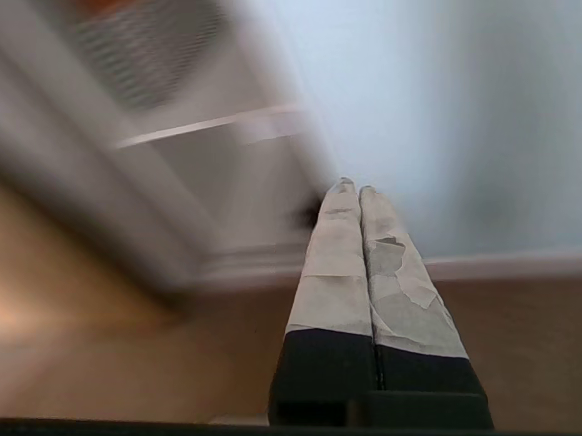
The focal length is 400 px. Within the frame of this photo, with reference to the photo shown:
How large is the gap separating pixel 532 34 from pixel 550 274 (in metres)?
0.603

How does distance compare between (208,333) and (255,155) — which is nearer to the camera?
(208,333)

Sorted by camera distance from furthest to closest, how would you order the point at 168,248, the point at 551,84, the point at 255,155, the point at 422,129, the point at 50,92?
the point at 255,155 → the point at 168,248 → the point at 50,92 → the point at 422,129 → the point at 551,84

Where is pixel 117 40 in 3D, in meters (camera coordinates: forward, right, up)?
(0.862, -0.361, 0.369)

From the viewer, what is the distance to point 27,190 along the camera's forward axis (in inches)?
37.67

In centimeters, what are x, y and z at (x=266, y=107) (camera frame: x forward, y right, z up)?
(80.5, -4.7, 21.9)

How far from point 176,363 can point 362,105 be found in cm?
88.4

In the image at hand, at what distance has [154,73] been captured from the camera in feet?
3.054

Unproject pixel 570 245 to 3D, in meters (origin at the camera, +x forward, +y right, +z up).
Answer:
(0.834, 0.610, -0.061)

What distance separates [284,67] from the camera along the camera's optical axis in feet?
2.092

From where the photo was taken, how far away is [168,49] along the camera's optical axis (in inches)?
37.04

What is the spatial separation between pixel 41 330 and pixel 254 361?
834 mm

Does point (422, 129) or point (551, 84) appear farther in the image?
point (422, 129)

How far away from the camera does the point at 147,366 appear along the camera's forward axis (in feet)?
3.890

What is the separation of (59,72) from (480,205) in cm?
88.9

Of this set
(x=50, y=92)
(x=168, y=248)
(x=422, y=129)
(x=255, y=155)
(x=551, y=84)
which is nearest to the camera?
(x=551, y=84)

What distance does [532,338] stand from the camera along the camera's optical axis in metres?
0.836

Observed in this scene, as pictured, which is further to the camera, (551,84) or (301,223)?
(301,223)

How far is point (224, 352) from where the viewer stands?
1.111 meters

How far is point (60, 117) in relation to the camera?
85.3 cm

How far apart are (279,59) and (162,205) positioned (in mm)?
603

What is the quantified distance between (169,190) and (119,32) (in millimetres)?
391

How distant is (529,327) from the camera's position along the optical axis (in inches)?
33.51
